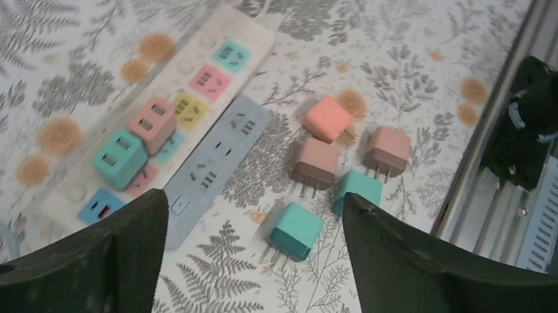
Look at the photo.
### Which appears later when sweeping across the photo from left to right, the grey-blue plastic power strip near column 207, row 169 or the teal cube plug near column 295, row 233?
the teal cube plug

### Which of the grey-blue plastic power strip near column 207, row 169 or the teal cube plug near column 295, row 233 sits with a smaller gap to the image's upper border?
the grey-blue plastic power strip

### Suppose a hand presses on the camera-view left side of the teal cube plug near column 295, row 233 and shoves it sideways; will the teal cube plug near column 295, row 233 go toward the gripper or away from the gripper?
away from the gripper

